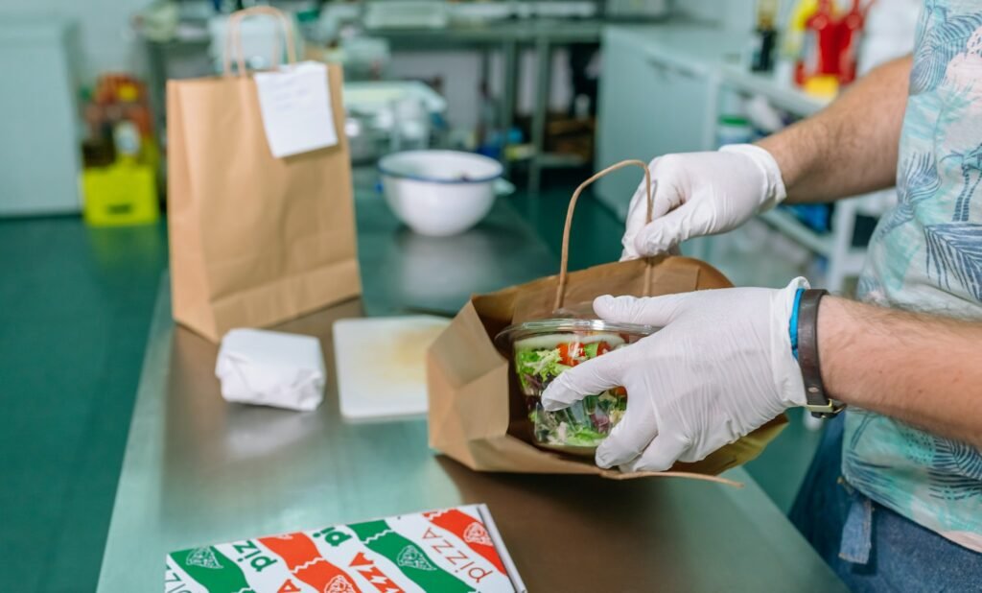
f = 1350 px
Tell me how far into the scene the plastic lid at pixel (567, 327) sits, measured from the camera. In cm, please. 97.5 cm
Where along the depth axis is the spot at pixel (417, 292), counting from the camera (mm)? 1458 mm
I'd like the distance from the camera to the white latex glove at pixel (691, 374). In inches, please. 37.0 in
